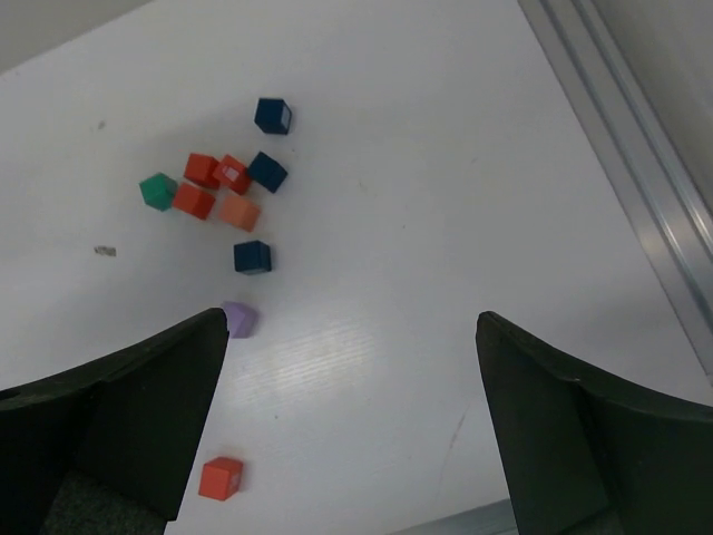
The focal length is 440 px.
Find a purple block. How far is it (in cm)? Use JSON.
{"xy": [241, 317], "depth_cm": 44.9}
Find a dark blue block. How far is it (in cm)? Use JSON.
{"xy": [273, 116], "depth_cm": 48.2}
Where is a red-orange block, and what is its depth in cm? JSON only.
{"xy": [221, 474], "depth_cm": 42.4}
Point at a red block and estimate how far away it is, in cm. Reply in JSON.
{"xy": [202, 166], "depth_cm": 48.5}
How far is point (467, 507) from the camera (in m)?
0.405
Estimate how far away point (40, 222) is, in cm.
55.0
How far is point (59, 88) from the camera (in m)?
0.581
